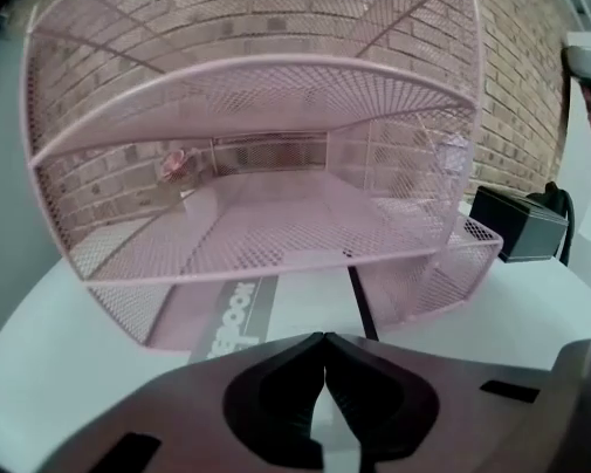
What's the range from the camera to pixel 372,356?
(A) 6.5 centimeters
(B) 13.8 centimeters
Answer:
A
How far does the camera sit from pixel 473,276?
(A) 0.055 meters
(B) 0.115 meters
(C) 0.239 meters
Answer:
B
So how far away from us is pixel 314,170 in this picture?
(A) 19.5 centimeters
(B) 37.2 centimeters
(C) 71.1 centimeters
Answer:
B
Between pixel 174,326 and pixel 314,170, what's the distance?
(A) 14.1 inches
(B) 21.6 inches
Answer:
A
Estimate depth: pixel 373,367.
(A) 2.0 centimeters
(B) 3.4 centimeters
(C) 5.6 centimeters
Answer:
C
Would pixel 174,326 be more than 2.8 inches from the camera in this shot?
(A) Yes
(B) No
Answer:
A
